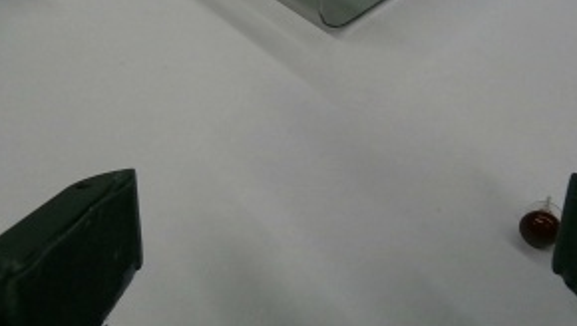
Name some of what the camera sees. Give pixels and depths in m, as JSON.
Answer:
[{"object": "small dark red bead", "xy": [540, 229], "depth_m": 0.126}]

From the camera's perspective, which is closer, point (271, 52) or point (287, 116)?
point (287, 116)

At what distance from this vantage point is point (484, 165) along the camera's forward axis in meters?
0.147

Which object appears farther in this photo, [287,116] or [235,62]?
[235,62]

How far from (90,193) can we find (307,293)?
7.7 centimetres

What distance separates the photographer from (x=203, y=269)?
0.139 m

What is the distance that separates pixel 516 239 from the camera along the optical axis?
131mm

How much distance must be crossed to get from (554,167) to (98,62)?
0.641 ft

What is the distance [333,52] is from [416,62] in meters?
0.036

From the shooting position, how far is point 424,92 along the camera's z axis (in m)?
0.169

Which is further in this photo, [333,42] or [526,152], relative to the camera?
[333,42]

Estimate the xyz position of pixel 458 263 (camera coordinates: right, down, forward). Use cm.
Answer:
(5.1, 3.0, 13.0)

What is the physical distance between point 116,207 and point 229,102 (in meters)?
0.108

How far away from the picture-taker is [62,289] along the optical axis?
0.062 metres

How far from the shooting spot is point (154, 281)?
0.139 metres

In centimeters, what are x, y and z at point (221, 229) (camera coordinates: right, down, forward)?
(-2.2, 2.2, 14.6)

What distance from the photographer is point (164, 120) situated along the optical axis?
0.178 meters

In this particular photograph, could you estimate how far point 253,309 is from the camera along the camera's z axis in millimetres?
130
